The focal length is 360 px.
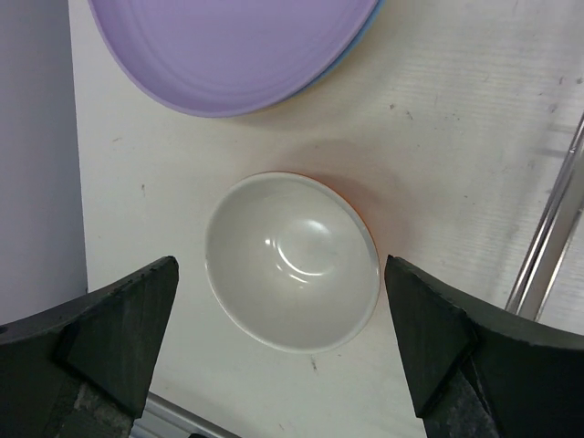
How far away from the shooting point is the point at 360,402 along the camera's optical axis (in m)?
0.280

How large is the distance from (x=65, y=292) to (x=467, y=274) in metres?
0.421

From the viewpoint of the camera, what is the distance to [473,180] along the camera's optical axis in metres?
0.209

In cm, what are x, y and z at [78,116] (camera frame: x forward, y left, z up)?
(32.1, 20.1, 9.6)

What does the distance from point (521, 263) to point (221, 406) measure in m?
0.296

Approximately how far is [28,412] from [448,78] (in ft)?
0.740

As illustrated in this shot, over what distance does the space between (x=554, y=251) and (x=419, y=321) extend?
0.469 ft

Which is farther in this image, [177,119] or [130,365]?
[177,119]

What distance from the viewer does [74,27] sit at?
298mm

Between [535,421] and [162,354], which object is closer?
[535,421]

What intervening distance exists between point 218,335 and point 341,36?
264mm

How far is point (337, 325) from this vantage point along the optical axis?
22.5cm

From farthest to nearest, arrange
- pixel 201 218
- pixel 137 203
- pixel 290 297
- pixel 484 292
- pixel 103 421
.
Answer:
pixel 137 203, pixel 201 218, pixel 290 297, pixel 484 292, pixel 103 421

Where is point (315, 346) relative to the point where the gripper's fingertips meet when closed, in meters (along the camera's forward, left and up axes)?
(0.075, -0.019, -0.054)

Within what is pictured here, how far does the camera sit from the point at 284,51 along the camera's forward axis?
0.630ft

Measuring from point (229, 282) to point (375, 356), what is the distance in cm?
12.2

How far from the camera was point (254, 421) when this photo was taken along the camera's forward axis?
1.100ft

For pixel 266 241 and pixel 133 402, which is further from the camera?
pixel 266 241

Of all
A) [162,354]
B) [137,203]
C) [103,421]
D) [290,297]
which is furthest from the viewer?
[162,354]

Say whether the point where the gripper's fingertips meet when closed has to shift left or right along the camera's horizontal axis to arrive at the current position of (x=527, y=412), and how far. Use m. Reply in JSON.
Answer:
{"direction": "right", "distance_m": 0.050}

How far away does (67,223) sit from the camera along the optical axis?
389mm

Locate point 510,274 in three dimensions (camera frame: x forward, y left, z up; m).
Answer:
(0.214, -0.129, -0.032)

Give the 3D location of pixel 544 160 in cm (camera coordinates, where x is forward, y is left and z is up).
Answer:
(19.3, -13.5, 3.4)

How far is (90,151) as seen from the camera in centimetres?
32.7

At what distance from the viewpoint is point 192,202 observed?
295 millimetres

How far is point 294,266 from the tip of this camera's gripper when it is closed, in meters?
0.125

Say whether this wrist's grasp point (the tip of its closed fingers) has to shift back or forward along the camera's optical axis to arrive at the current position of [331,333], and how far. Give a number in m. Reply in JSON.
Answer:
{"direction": "forward", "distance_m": 0.075}
